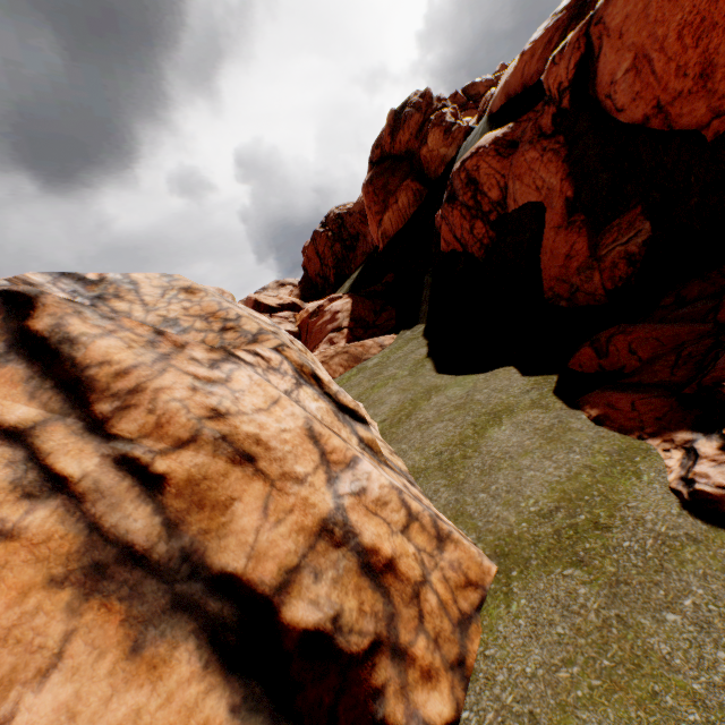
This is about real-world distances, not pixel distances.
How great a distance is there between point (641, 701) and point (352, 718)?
286cm

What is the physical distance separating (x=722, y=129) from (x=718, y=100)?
26.6 inches

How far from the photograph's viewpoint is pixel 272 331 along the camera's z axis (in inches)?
324

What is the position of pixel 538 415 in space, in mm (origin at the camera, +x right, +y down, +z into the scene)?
(4115, 1231, 8469)

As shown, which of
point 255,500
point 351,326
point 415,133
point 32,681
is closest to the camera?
point 32,681

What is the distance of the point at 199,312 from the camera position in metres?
7.91

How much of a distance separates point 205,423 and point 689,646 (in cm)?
594

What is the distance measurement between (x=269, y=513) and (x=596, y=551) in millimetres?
4524

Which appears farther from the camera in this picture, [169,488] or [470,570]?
[470,570]

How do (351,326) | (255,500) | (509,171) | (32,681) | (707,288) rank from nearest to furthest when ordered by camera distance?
(32,681) → (255,500) → (707,288) → (509,171) → (351,326)

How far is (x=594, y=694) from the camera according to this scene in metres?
3.77

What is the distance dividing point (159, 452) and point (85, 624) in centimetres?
164

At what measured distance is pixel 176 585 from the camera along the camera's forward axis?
11.5 feet

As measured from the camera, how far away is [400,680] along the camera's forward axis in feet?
13.1

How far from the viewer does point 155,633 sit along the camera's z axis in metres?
3.23

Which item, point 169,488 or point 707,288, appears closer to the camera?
point 169,488

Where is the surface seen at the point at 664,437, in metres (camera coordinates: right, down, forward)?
(5.17, 1.29, 6.21)

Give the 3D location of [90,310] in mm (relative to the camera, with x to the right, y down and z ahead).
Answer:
(-3723, -704, 4953)

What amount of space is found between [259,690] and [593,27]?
17.4m

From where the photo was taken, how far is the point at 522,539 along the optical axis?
5699mm

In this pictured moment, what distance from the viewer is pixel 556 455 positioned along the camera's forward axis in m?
6.99

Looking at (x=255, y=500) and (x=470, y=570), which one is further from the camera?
(x=470, y=570)

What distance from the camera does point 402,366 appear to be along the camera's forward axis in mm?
15703
